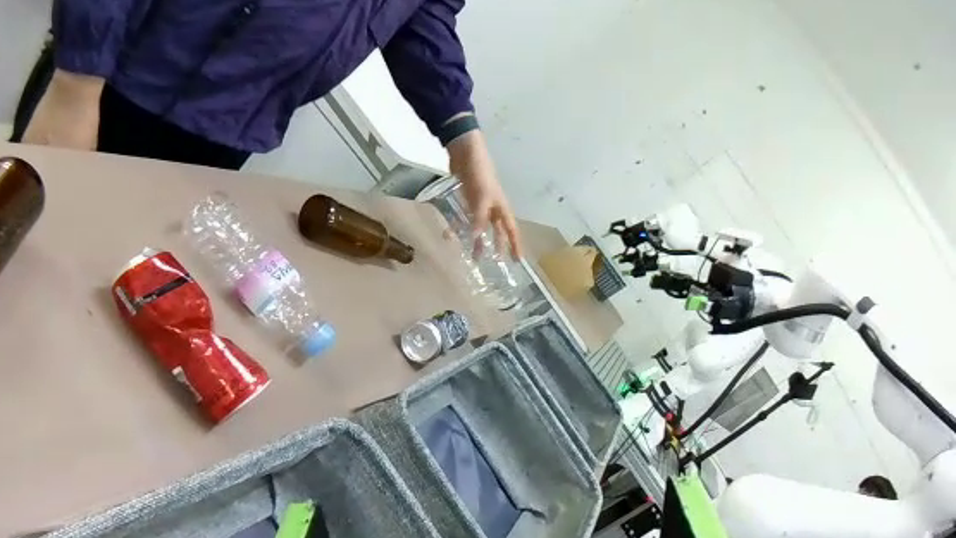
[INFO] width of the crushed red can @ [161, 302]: 5 cm.
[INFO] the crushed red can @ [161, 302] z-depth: 40 cm.
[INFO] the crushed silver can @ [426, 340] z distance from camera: 73 cm.
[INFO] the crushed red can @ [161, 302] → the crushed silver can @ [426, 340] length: 38 cm.
